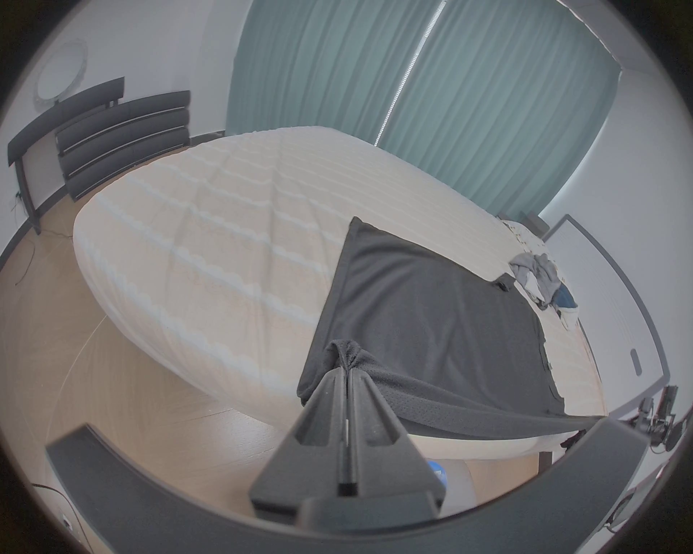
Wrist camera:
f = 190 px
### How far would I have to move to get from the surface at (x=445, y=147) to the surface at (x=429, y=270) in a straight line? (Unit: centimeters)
Roughly 150.7 cm in a straight line.

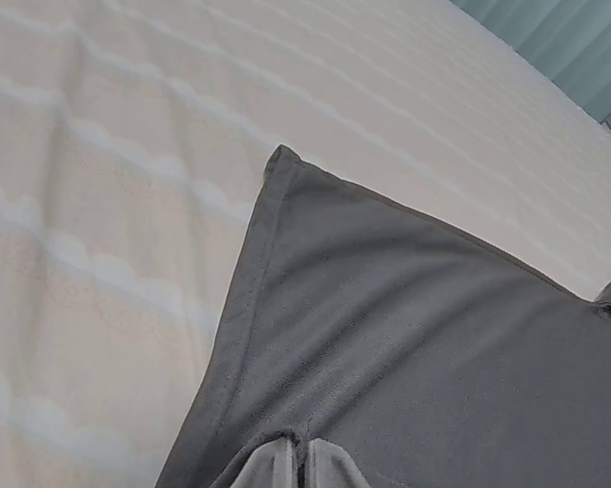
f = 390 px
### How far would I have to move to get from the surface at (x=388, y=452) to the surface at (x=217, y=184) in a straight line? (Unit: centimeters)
Roughly 18.8 cm in a straight line.

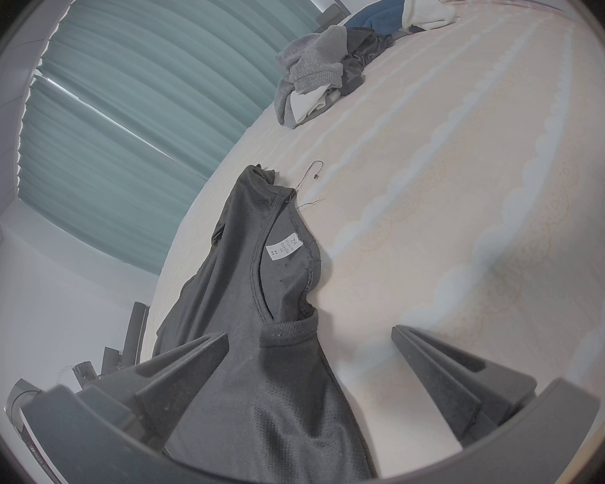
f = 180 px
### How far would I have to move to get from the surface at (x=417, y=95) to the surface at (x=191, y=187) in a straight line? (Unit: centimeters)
Roughly 180.5 cm in a straight line.

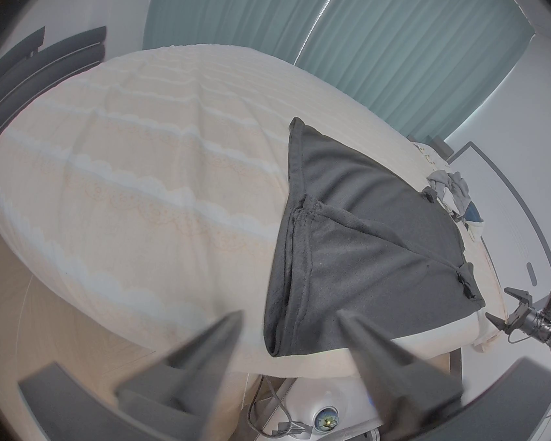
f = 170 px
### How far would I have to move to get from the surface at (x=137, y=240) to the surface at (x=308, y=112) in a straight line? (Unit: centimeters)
Roughly 39.0 cm in a straight line.

